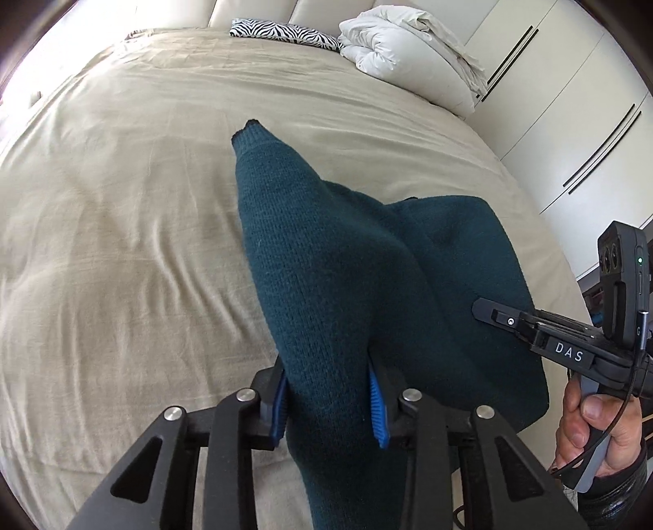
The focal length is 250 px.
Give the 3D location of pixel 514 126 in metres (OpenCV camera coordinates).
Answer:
(1.377, -1.135, 1.180)

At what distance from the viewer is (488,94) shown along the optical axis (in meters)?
1.25

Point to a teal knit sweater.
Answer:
[347, 285]

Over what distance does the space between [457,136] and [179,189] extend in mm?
832

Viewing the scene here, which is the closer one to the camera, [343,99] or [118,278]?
[118,278]

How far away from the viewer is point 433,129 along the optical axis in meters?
0.56

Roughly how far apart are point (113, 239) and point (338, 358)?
0.19 meters

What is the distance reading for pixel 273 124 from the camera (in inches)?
11.23

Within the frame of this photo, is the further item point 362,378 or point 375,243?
point 375,243

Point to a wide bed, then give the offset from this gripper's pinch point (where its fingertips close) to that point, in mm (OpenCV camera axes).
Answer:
(122, 228), offset (-166, -78, 19)

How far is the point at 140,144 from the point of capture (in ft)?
0.63

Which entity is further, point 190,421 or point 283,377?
point 283,377

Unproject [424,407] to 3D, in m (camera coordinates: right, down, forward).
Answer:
(0.031, 0.040, 0.068)

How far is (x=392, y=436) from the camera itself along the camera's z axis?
0.06 metres

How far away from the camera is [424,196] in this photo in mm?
324

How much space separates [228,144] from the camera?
0.23 m

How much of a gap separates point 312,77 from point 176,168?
0.52m

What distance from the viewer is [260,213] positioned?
0.11 m

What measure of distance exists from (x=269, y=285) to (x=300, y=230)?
2.8 centimetres
